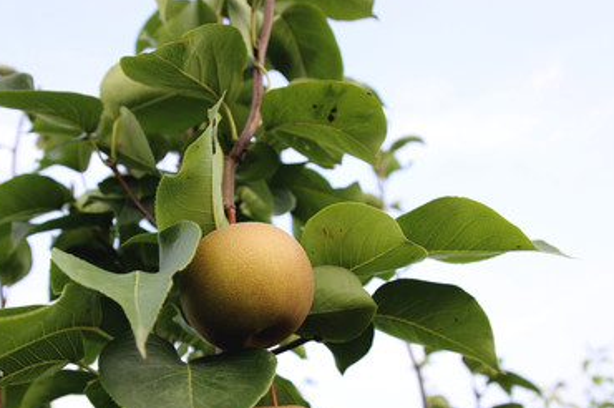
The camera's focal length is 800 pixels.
If I'm looking through this camera, how far away is the surface at (314, 244)?
A: 208.8cm
B: 107.2cm
C: 55.1cm
C: 55.1cm
What's the z-distance of the surface at (218, 390) from the camera?
A: 120.2cm
B: 201.9cm
C: 71.5cm
D: 42.6cm
D: 42.6cm
Estimate the distance between the camera and the sunlit leaf at pixel (185, 392).
A: 25.2cm
B: 71.3cm
C: 14.9cm
D: 42.4cm
D: 42.4cm
What's the camera depth reading for the unripe pear at pixel (248, 286)?
A: 46.3cm
B: 32.3cm
C: 66.2cm
A: 46.3cm
How much distance separates the camera from the surface at (244, 242)?
A: 98.3cm
B: 22.6cm
C: 10.8cm
D: 47.2cm
D: 47.2cm
How far from the camera would you say the surface at (208, 261) is?
A: 46.9cm
B: 85.6cm
C: 156.1cm
D: 284.6cm
A: 46.9cm
